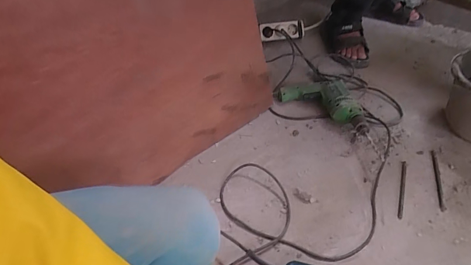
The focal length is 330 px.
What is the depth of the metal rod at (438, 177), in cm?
73.0
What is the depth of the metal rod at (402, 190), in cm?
70.4
